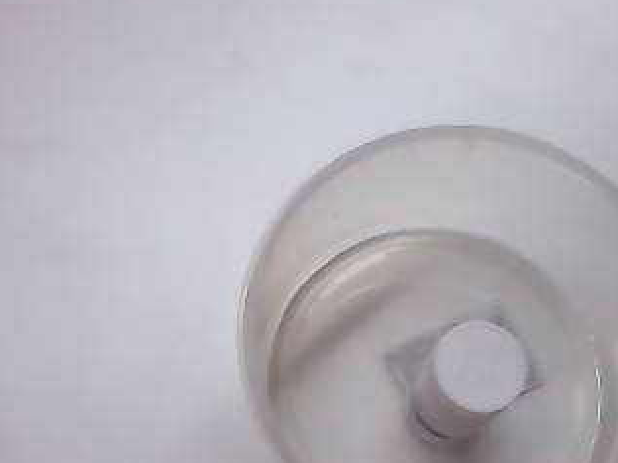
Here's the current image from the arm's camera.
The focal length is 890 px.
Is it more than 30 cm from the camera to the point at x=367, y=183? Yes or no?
yes
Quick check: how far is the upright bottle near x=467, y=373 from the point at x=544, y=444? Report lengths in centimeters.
Estimated: 8.1 cm.
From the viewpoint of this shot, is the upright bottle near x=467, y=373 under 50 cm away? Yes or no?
yes
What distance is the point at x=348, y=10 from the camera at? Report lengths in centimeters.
I'd estimate 43.0 cm.
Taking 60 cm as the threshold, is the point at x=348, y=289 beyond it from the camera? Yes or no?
no
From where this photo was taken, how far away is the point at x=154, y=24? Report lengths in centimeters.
Estimated at 42.1 cm.
